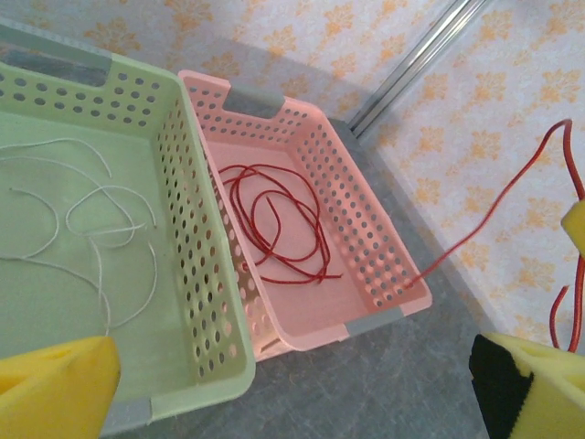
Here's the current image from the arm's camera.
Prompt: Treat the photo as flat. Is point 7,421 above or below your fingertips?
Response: below

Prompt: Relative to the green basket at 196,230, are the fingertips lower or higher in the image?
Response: lower

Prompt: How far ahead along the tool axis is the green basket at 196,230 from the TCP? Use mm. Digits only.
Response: 194

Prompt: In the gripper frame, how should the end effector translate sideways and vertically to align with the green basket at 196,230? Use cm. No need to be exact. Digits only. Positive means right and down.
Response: [-8, 6]

